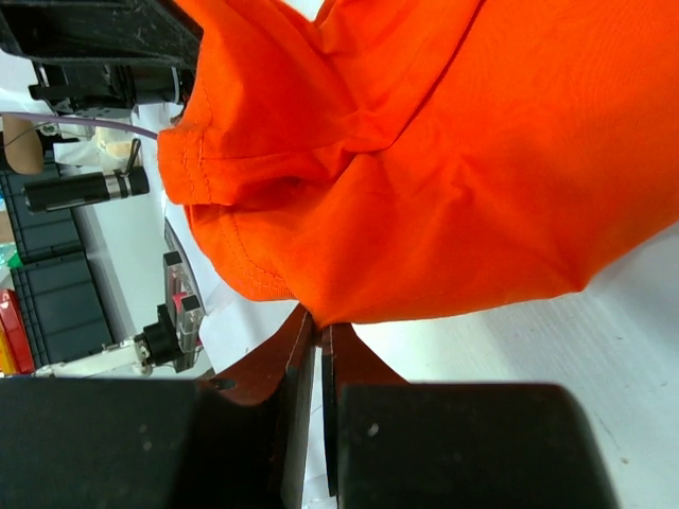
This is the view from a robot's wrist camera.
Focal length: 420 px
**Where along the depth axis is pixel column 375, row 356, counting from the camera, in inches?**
3.7in

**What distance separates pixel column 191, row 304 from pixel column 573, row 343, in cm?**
78.2cm

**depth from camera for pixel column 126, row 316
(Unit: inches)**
87.8in

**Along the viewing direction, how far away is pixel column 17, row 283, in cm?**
210.2cm

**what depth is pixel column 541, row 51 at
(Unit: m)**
0.142m

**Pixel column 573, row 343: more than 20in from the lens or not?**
no

